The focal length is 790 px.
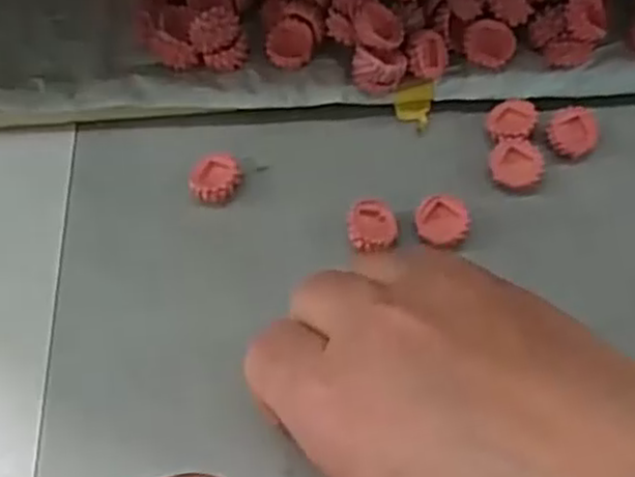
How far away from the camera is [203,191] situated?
30.3 cm

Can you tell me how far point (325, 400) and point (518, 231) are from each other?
144 millimetres

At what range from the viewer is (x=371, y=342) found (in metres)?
0.193

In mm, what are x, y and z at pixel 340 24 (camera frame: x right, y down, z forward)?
(9, -84, 308)

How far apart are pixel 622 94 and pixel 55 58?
0.770 ft

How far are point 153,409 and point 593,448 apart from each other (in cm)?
15.9

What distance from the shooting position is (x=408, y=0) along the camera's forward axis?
306mm

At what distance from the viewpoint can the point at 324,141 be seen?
1.059 ft

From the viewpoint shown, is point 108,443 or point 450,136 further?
point 450,136

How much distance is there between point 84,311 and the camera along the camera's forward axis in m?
0.292

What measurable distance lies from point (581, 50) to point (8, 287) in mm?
238

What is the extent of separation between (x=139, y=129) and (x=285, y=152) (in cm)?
6.2

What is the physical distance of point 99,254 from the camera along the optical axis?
302mm

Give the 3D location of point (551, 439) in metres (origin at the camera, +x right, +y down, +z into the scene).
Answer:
(0.050, 0.042, 0.167)

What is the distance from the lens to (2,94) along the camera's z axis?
31.7cm

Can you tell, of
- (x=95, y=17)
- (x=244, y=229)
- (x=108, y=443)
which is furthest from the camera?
(x=95, y=17)

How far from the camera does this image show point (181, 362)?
0.919ft

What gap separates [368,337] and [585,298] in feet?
0.417

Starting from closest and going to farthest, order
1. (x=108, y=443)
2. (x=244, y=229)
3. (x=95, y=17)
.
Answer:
(x=108, y=443) < (x=244, y=229) < (x=95, y=17)

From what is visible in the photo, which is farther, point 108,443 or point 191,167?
point 191,167

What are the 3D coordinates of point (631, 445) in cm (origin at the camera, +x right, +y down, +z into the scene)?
(6.5, 4.3, 16.4)

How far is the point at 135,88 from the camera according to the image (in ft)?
1.039
